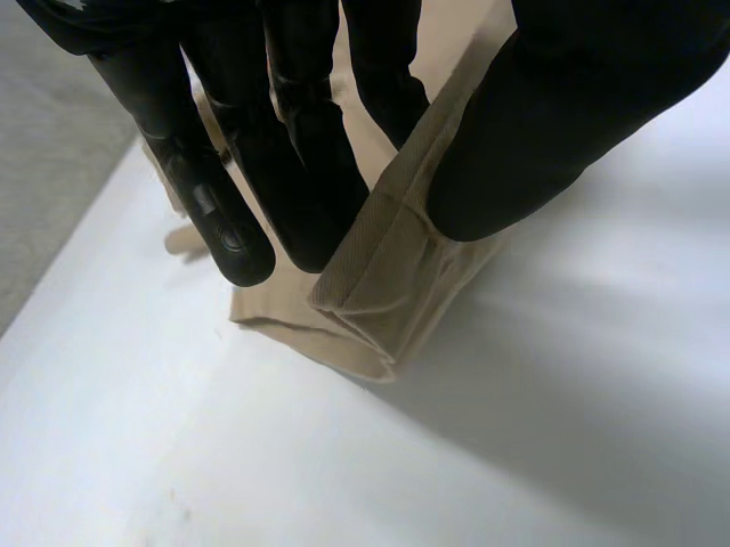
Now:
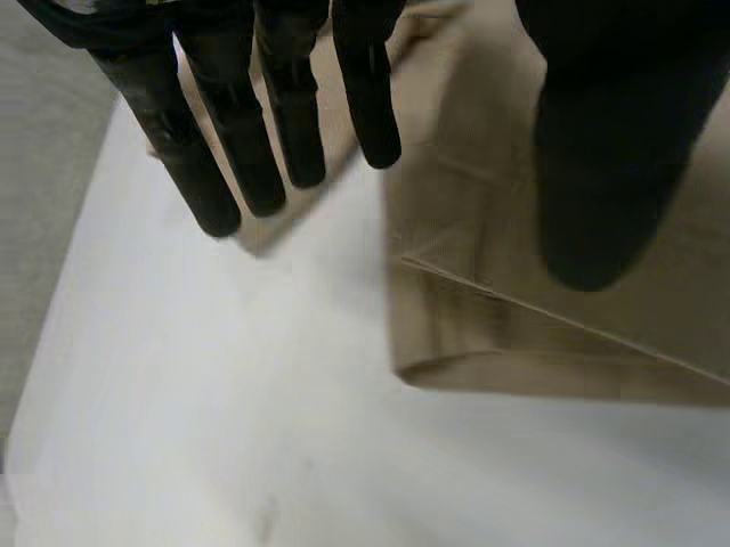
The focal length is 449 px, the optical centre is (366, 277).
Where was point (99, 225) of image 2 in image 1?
[79, 257]
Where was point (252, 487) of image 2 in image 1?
[135, 527]
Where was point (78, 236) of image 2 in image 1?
[58, 263]
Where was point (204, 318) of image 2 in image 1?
[141, 362]
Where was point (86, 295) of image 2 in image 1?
[47, 319]
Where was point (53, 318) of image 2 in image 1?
[11, 335]
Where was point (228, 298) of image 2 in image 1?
[165, 347]
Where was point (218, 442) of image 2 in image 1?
[119, 480]
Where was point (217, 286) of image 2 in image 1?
[159, 335]
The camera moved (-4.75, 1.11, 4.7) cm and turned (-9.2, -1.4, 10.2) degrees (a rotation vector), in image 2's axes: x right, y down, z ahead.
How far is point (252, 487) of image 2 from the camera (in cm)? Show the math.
Same point in image 1: (135, 527)
Lens distortion: small
Corrected for the turn = (135, 527) rotated by (9.2, 1.4, -10.2) degrees = (203, 470)
Shift in x = 203 − 252 = -49 px
Pixels from centre = 203 − 366 = -163 px
Depth = (focal length × move right − pixels from centre × move ahead) ÷ shift = (449 × (-4.75) − (-163) × 4.7) ÷ (-49) = (-2132.75 − (-766.1)) ÷ (-49) = -1366.65 ÷ (-49) = 27.9 cm
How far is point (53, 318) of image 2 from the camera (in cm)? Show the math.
Same point in image 1: (11, 335)
Lens distortion: small
Corrected for the turn = (11, 335) rotated by (9.2, 1.4, -10.2) degrees = (44, 321)
Shift in x = 44 − 53 = -9 px, too small to triangulate
Estimated depth ≈ 63.0 cm
